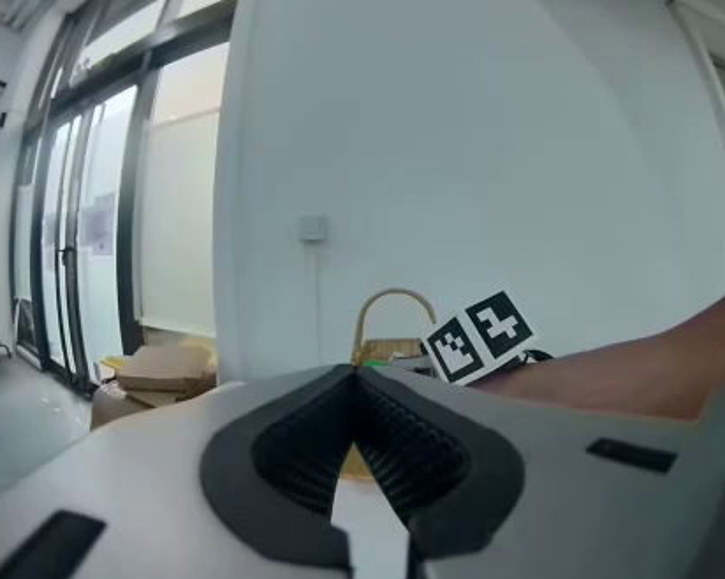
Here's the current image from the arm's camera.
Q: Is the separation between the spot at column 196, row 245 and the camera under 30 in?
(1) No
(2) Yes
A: 1
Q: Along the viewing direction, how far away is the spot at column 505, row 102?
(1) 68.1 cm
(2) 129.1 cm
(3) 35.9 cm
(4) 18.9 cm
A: 1
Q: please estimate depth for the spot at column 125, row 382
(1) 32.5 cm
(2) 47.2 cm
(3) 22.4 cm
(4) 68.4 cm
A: 4
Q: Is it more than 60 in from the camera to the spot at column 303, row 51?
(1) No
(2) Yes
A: 1
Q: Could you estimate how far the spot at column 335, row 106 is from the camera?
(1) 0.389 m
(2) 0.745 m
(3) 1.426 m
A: 2
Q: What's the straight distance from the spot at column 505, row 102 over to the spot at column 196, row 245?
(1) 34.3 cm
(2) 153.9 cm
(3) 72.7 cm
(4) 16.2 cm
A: 2
